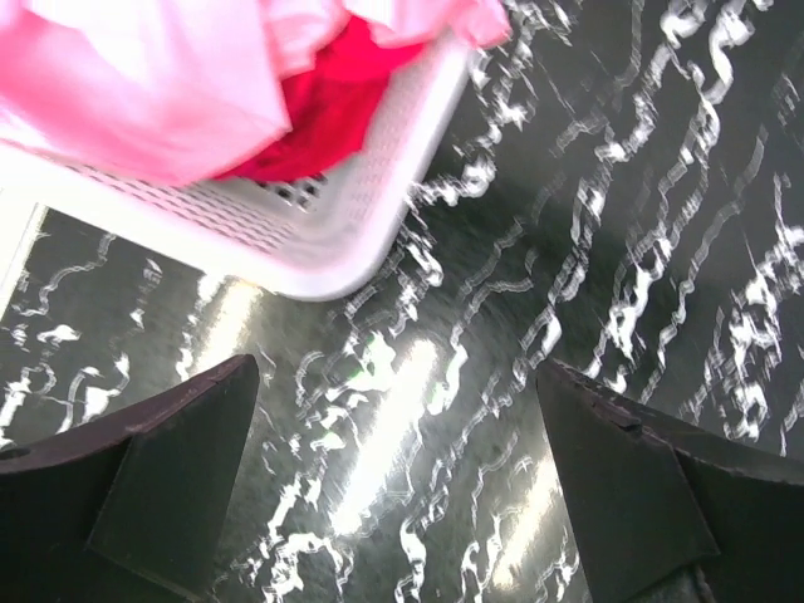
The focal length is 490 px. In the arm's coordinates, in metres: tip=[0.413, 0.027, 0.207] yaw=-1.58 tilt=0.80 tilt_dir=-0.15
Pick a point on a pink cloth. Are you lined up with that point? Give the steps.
Pink cloth: at (157, 91)
Spot straight below the gripper: (358, 313)
Gap right in the image ≈ -0.106 m
Gap up in the image ≈ 0.118 m
Image right, in the arm's axes = (cos(yaw), sin(yaw)) = (cos(-1.58), sin(-1.58)) = (-0.009, -1.000)
Image up, in the arm's axes = (-sin(yaw), cos(yaw)) = (1.000, -0.009)
Move = gap right * image right + gap up * image up = -0.106 * (-0.009, -1.000) + 0.118 * (1.000, -0.009) = (0.119, 0.105) m
New position = tip + move = (0.413, 0.027) + (0.119, 0.105) = (0.532, 0.132) m
Length of the move = sqrt(0.119^2 + 0.105^2) = 0.159 m
Lined up (within 0.02 m)? 0.159 >= 0.02, so no
